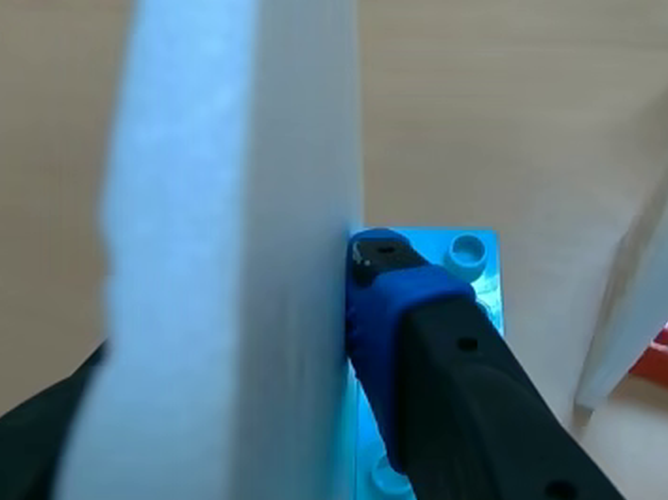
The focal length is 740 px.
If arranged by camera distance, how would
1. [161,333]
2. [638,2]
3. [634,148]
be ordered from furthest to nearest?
1. [638,2]
2. [634,148]
3. [161,333]

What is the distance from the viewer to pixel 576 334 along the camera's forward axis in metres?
0.20

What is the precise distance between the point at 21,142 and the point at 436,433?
224 millimetres

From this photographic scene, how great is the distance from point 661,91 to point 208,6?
0.21 metres

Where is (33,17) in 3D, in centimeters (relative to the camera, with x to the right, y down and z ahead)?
(-11.7, -9.1, 29.6)

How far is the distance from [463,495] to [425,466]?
18 mm

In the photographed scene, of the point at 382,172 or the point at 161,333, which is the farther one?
the point at 382,172

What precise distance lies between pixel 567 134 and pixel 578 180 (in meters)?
0.02

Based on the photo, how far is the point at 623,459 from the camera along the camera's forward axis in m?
0.18

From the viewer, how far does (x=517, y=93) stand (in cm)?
24.2

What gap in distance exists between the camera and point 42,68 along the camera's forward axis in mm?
282

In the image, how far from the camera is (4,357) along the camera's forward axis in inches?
8.95

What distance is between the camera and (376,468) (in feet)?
0.53

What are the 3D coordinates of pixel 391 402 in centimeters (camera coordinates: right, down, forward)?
(0.8, 2.2, 10.7)

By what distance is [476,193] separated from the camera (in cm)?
22.7

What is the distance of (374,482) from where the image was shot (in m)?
0.16

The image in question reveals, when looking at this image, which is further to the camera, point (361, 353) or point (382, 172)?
point (382, 172)

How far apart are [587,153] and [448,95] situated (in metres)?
0.05

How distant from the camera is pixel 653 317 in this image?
5.24 inches

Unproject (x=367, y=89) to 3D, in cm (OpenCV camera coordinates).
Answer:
(1.2, -5.5, 25.2)

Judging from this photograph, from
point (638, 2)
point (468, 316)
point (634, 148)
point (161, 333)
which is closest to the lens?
point (161, 333)

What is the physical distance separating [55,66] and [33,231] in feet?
0.23
